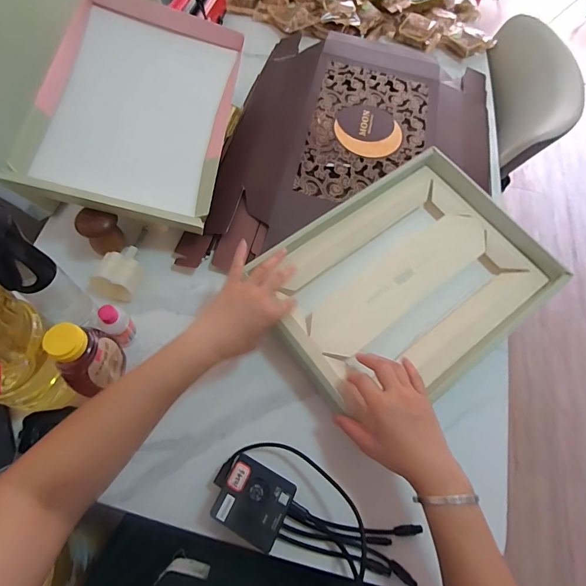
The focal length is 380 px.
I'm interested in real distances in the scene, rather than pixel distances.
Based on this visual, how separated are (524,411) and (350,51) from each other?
1.174 m

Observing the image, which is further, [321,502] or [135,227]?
[135,227]

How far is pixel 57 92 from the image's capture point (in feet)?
1.890

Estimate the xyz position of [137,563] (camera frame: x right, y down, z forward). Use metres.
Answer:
(-0.192, 0.328, 0.468)

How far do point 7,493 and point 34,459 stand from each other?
0.032m

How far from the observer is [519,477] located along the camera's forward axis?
124.5 centimetres

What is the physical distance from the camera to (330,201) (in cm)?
65.4

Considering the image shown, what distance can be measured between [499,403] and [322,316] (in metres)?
0.271

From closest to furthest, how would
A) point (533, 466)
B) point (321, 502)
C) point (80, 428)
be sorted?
1. point (80, 428)
2. point (321, 502)
3. point (533, 466)

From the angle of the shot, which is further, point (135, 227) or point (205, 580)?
point (135, 227)

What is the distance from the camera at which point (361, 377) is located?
464 millimetres

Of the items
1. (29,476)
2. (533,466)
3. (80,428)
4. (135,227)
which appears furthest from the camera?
(533,466)

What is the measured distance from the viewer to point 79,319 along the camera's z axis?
1.751 ft

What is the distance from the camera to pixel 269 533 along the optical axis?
1.413ft

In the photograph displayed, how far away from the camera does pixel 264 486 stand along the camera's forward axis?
0.451 meters

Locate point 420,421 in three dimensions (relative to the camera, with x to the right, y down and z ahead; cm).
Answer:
(13.3, 13.4, 42.2)

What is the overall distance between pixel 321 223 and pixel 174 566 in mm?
478

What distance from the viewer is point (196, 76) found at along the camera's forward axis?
2.376ft

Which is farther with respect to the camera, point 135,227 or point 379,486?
point 135,227

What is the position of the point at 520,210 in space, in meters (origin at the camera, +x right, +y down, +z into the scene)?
(0.939, -0.353, 1.641)

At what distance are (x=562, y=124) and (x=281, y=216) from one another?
554mm

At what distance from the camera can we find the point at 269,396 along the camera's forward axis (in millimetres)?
537

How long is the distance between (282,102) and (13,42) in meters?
0.499
